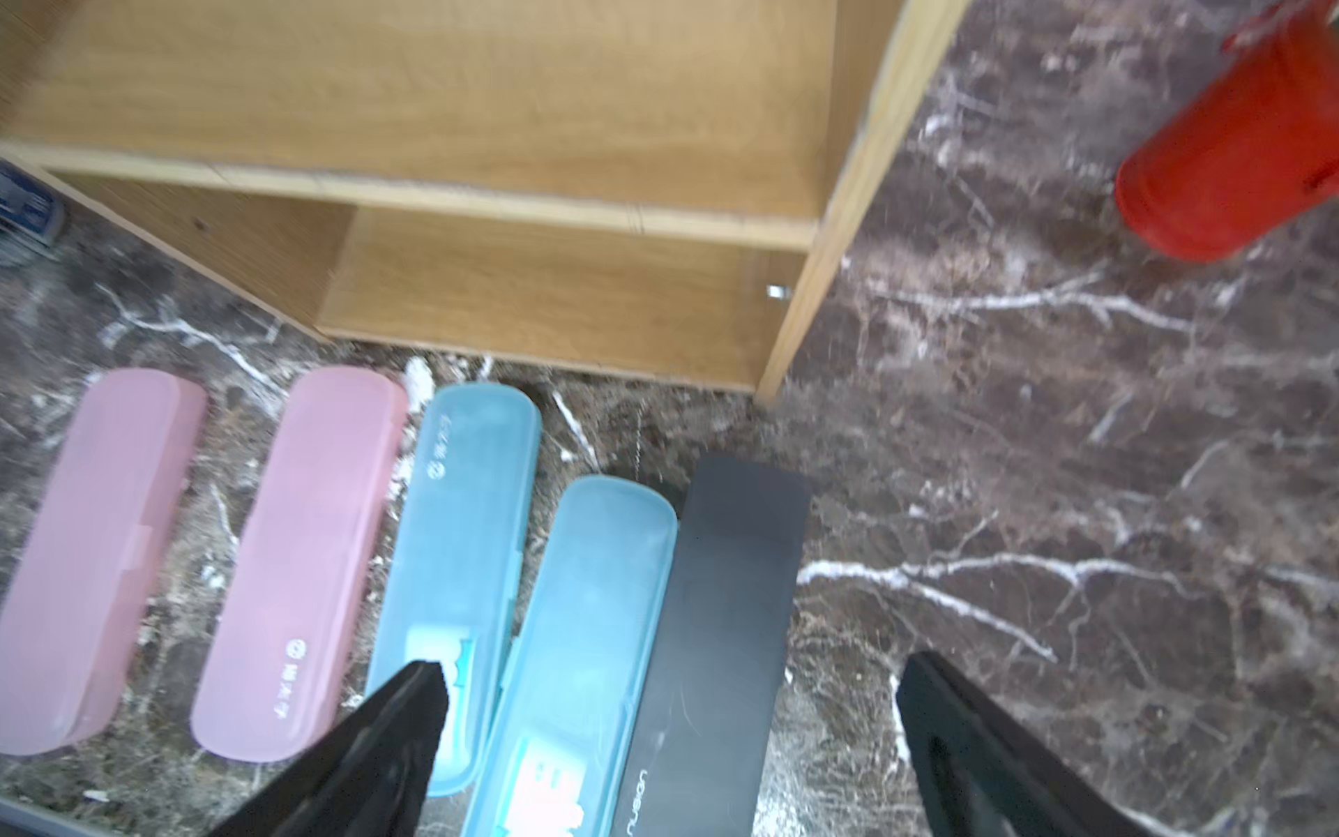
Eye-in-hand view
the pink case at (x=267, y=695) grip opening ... 82 mm.
